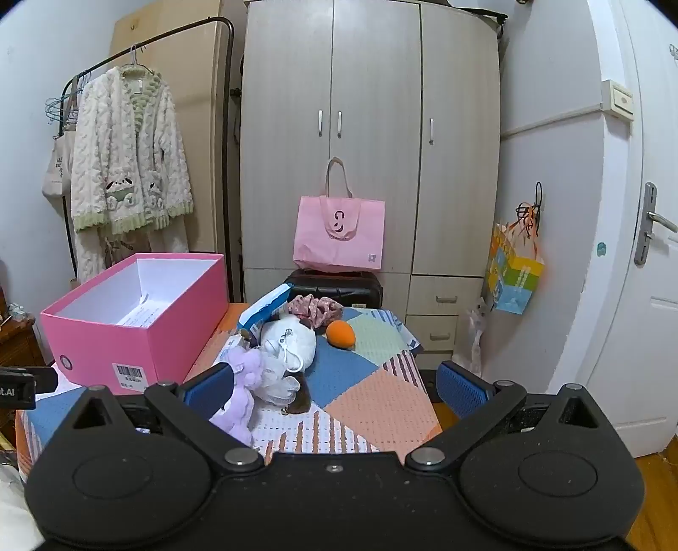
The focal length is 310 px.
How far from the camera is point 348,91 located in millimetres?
1015

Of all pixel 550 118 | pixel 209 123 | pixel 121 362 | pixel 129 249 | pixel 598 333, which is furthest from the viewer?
pixel 129 249

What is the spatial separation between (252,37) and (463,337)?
1565mm

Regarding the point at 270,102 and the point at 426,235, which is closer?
the point at 270,102

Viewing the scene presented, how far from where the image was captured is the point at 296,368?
376mm

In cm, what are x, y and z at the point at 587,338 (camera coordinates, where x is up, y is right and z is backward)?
(-12.0, 69.2, -64.8)

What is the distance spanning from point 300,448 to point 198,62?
1517mm

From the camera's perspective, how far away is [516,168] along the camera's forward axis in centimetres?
100.1

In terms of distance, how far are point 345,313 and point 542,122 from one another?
0.913 meters

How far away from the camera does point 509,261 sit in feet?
2.790

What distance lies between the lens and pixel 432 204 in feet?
3.851

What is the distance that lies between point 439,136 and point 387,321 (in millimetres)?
883

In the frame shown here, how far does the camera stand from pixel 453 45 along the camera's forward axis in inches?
35.90

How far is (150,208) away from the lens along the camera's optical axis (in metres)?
1.040

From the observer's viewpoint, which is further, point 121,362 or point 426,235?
point 426,235

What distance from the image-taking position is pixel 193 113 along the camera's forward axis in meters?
1.128

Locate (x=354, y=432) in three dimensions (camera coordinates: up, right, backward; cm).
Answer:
(-15.0, 2.3, -31.9)

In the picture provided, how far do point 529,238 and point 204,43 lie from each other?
1.538 metres

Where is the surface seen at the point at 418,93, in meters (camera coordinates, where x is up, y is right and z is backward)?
(0.772, 0.328, -1.007)

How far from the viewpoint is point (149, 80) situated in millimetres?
862

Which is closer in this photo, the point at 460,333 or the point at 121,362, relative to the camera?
the point at 121,362

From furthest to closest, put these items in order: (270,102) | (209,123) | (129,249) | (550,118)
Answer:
(129,249) > (209,123) > (270,102) > (550,118)

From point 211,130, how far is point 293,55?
1.557ft
